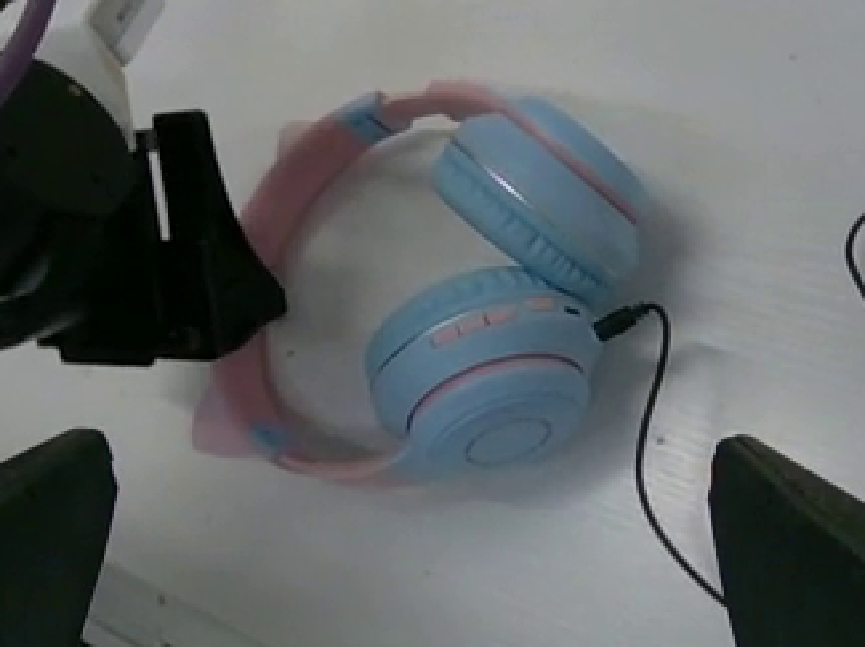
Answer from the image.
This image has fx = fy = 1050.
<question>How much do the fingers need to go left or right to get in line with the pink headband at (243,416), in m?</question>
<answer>It's 0.087 m left.</answer>
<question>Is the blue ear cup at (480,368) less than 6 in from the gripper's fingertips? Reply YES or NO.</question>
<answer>NO.</answer>
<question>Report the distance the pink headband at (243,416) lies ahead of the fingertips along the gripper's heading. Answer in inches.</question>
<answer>Around 7.4 in to go.</answer>
